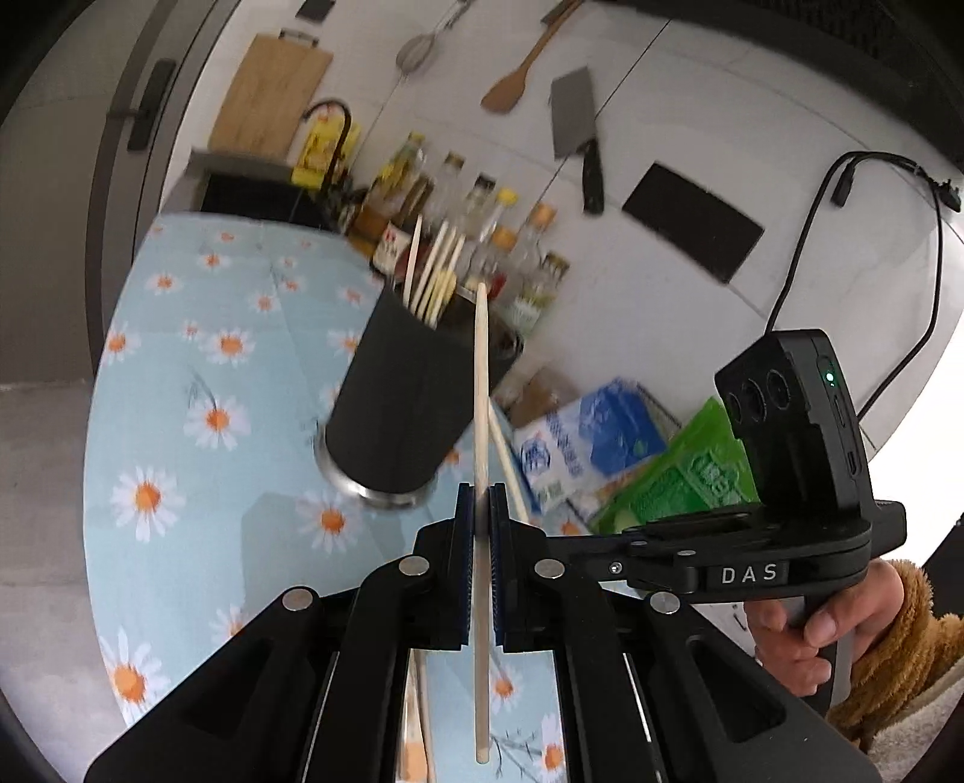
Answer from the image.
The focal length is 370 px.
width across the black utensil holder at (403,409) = 9.6 centimetres
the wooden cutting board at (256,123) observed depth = 66.8 centimetres
